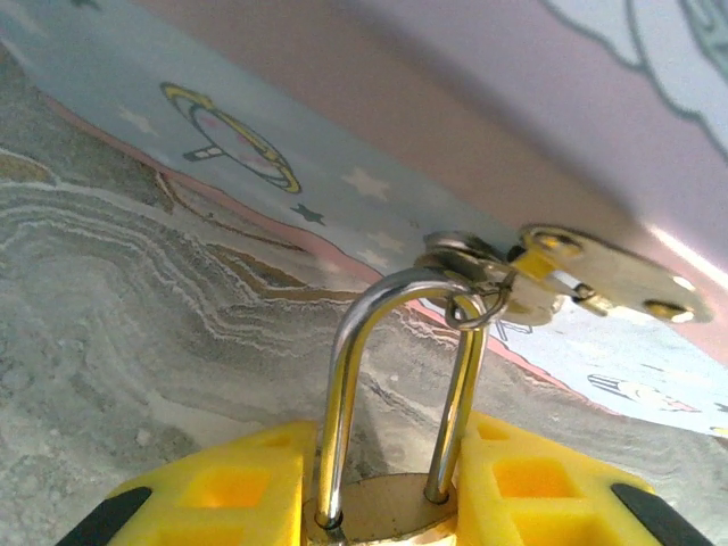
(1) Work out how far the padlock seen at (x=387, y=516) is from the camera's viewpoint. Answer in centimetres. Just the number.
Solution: 7.6
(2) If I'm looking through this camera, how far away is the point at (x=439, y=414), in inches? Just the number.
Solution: 4.2
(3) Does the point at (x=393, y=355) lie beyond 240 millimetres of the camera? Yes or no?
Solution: No.
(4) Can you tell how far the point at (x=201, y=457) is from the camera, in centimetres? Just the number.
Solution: 7.2
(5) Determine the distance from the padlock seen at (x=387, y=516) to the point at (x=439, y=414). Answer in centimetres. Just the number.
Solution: 3.5
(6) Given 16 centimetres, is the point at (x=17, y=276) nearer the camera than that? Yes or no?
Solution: Yes.
